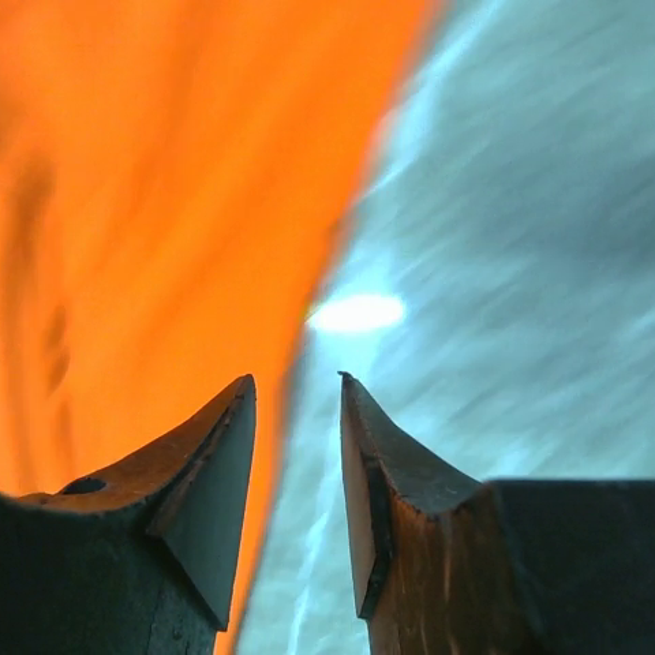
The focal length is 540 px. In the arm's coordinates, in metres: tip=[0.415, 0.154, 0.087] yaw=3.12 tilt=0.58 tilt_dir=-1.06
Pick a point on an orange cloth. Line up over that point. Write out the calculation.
Orange cloth: at (133, 171)
Going straight down, the gripper lands at: (359, 308)
Gap right in the image ≈ -0.084 m
Gap up in the image ≈ 0.052 m
Image right, in the arm's axes = (cos(yaw), sin(yaw)) = (cos(3.12), sin(3.12)) = (-1.000, 0.022)
Image up, in the arm's axes = (-sin(yaw), cos(yaw)) = (-0.022, -1.000)
Move = gap right * image right + gap up * image up = -0.084 * (-1.000, 0.022) + 0.052 * (-0.022, -1.000) = (0.083, -0.054) m
New position = tip + move = (0.415, 0.154) + (0.083, -0.054) = (0.498, 0.100) m
Length of the move = sqrt(0.083^2 + (-0.054)^2) = 0.099 m
Lined up before the move (within 0.02 m)? 0.099 >= 0.02, so no
